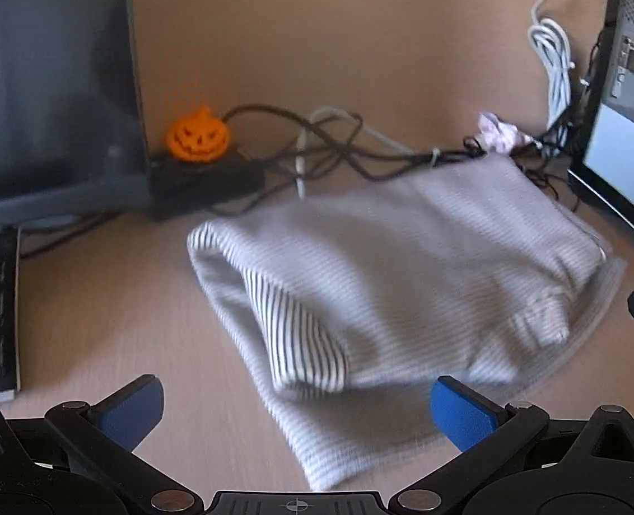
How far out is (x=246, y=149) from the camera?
1.382ft

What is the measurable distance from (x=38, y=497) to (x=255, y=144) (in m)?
0.404

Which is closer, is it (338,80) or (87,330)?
(87,330)

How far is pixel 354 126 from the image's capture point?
403 millimetres

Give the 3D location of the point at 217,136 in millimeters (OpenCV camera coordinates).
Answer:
(-92, -114, 373)

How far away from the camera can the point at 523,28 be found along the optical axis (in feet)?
1.327

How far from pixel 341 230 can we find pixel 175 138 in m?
0.192

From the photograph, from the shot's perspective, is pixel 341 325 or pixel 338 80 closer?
pixel 341 325

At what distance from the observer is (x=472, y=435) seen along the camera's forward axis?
0.345ft

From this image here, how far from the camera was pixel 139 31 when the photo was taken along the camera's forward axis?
1.081 ft

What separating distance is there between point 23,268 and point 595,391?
46.9 centimetres

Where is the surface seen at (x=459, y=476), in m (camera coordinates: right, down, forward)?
(0.027, 0.040, 0.067)

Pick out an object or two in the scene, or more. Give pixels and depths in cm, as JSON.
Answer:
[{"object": "wooden bench", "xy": [115, 300], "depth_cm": 28.8}]

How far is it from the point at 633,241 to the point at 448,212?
0.261 metres

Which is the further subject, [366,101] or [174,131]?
[366,101]

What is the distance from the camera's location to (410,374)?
0.697 ft

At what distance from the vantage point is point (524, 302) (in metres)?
0.263

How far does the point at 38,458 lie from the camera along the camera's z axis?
7.5 centimetres
